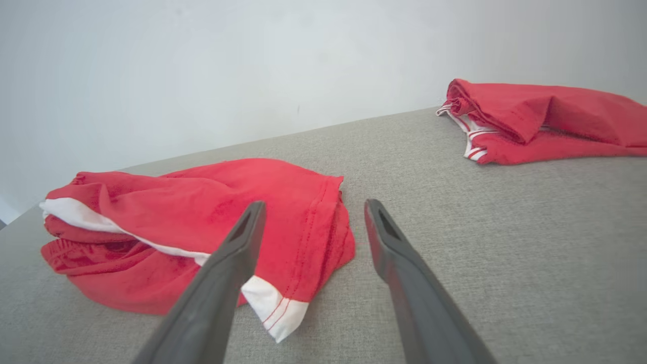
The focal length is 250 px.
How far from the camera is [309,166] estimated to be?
12.19 inches

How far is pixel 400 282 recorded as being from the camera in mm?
74

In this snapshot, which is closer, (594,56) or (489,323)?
(489,323)

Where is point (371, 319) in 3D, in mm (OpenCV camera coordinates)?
(29, 73, 152)

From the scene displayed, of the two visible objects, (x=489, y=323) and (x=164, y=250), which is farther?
(x=164, y=250)

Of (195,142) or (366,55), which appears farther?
(195,142)

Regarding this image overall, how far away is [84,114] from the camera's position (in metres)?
0.61

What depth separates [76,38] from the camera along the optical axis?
520mm

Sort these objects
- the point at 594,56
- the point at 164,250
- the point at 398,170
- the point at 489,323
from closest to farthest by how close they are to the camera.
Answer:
the point at 489,323, the point at 164,250, the point at 398,170, the point at 594,56

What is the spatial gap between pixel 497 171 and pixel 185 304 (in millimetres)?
264

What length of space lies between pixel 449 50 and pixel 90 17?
761 millimetres

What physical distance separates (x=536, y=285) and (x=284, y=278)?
0.16 metres

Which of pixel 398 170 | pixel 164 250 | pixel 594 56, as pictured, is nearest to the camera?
pixel 164 250

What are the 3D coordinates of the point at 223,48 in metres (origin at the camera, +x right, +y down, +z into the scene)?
(-0.216, -0.325, 0.526)

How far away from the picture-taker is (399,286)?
74 mm

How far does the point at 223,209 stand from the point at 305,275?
0.09m

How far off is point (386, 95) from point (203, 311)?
59.4cm

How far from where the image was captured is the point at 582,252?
0.516 feet

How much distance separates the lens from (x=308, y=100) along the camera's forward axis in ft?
1.89

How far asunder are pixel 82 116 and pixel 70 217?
2.054ft

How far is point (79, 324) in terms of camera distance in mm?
184

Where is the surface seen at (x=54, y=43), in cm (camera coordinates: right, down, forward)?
(-61.4, -35.8, 52.5)

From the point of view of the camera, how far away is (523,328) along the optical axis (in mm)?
134
